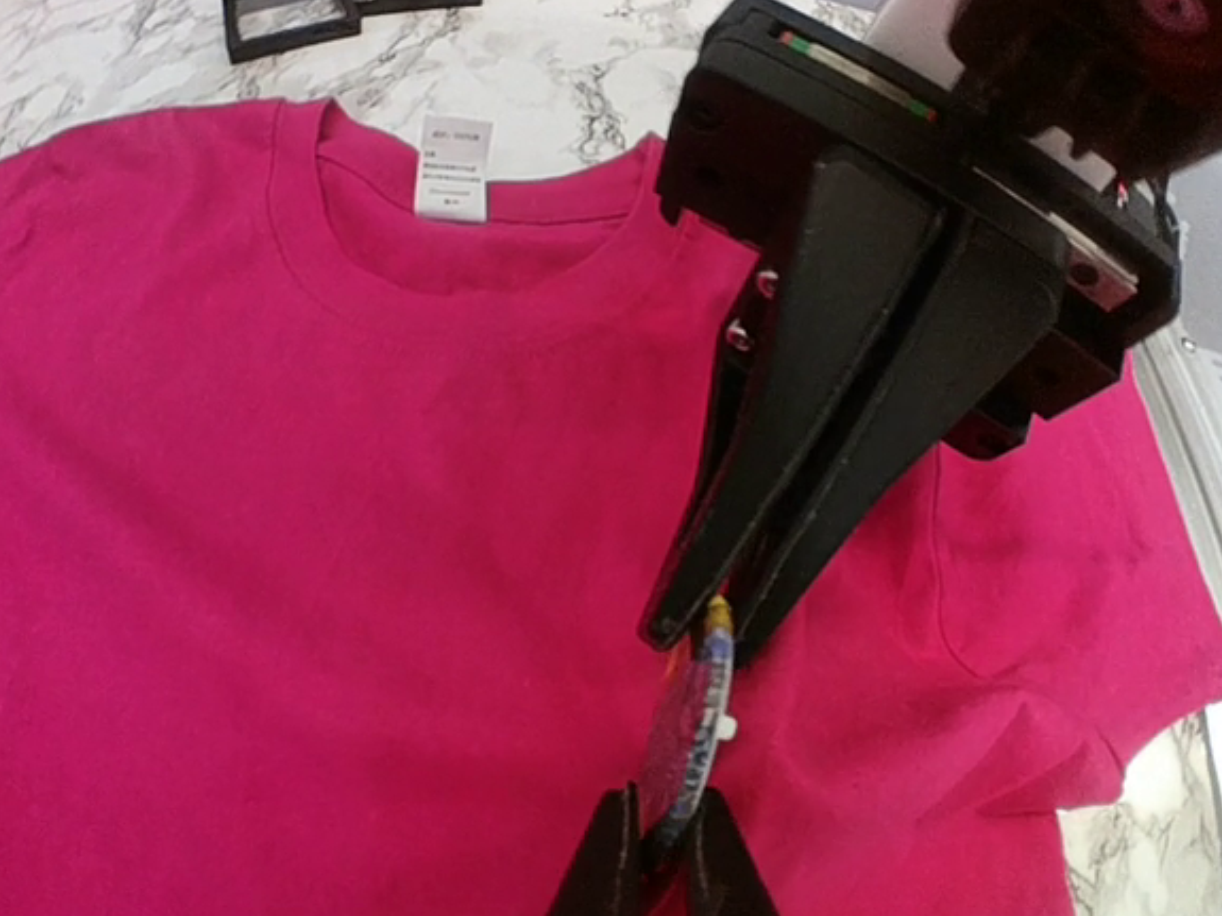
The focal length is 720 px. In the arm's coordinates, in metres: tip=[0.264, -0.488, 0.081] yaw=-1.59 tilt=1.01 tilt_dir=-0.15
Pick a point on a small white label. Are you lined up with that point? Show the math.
Small white label: pixel (453, 171)
Spot straight below the gripper: (612, 832)
Gap right in the picture ≈ -0.065 m
Gap up in the picture ≈ 0.219 m
Picture right, in the arm's axes = (cos(yaw), sin(yaw)) = (cos(-1.59), sin(-1.59)) = (-0.019, -1.000)
Picture up, in the arm's axes = (-sin(yaw), cos(yaw)) = (1.000, -0.019)
Move = gap right · picture right + gap up · picture up = -0.065 · (-0.019, -1.000) + 0.219 · (1.000, -0.019) = (0.220, 0.061) m
Target = tip + move = (0.264, -0.488) + (0.220, 0.061) = (0.484, -0.427) m
Length of the move = √(0.220² + 0.061²) = 0.228 m
Lined up (within 0.02 m)? 0.228 ≥ 0.02, so no
